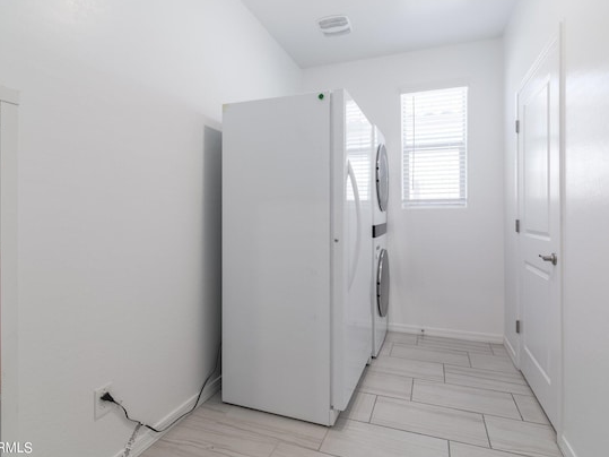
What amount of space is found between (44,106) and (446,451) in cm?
218

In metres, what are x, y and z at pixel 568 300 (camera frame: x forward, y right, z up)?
(1.48, 1.21, -0.33)

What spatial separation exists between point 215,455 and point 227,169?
1441 mm

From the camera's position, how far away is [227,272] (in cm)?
194

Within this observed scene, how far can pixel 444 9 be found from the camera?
2418 millimetres

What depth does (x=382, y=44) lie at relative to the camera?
293cm

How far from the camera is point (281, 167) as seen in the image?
1800mm

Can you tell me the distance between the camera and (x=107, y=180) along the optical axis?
4.60 ft

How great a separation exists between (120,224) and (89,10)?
840mm

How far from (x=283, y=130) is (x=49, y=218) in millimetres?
1101

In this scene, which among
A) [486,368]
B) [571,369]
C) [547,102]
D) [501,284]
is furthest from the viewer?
[501,284]

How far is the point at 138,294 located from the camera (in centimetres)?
156

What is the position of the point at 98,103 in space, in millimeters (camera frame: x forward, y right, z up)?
(1357, -825, 502)

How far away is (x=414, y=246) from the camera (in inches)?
121

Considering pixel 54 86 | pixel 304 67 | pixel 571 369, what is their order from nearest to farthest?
1. pixel 54 86
2. pixel 571 369
3. pixel 304 67

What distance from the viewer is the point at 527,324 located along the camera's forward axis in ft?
6.98

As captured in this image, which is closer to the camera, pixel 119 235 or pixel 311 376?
pixel 119 235

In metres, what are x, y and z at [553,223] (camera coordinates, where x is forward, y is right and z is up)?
(1.65, 1.26, 0.03)

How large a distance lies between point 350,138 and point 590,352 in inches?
55.4

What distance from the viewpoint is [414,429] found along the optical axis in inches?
67.3

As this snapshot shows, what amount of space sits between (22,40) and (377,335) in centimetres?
258

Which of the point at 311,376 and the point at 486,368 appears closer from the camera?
the point at 311,376

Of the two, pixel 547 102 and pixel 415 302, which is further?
pixel 415 302
